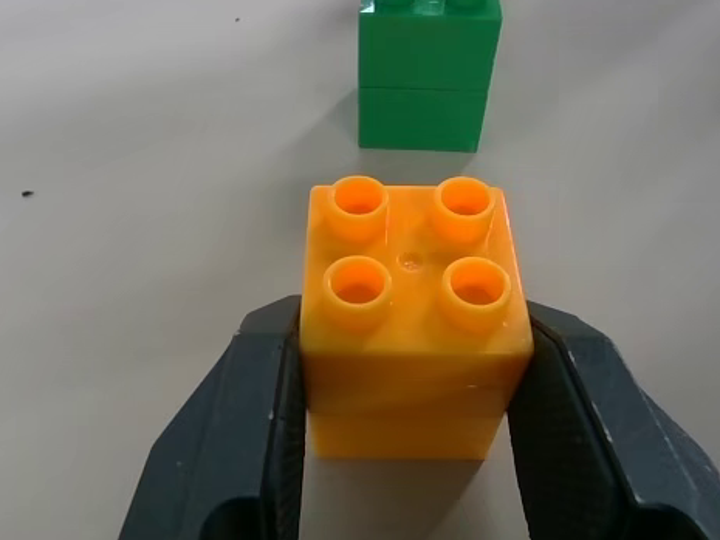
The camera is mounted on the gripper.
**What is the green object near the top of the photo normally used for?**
Building things in play

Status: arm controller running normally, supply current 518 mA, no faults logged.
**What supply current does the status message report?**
518 mA

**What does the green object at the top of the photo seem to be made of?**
Shiny plastic

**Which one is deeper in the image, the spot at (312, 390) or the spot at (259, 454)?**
The spot at (312, 390).

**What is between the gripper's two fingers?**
An orange toy block

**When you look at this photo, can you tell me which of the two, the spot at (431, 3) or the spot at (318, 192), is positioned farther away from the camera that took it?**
The spot at (431, 3).

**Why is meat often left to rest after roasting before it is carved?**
Resting helps the meat hold on to its juices when it is cut.

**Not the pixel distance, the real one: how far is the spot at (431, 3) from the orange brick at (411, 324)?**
Approx. 88 mm.

